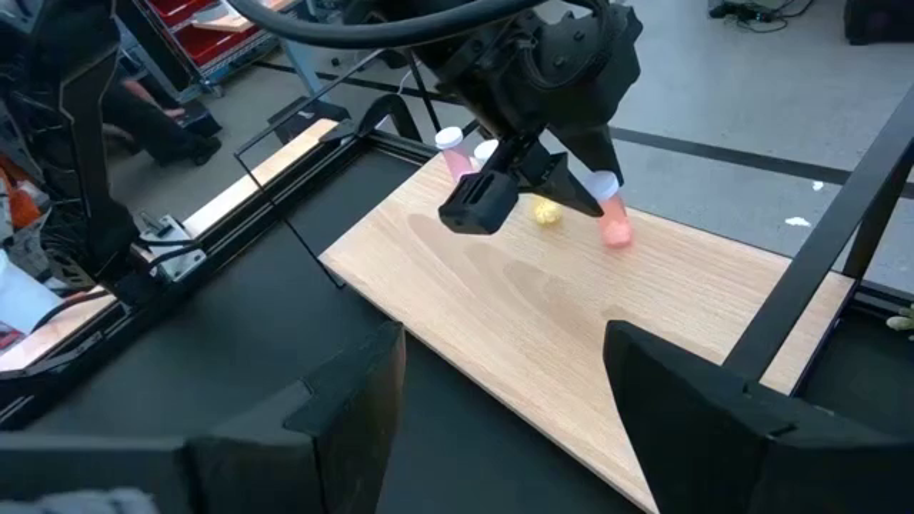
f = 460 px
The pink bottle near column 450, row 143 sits 357 millimeters from the gripper's fingertips.
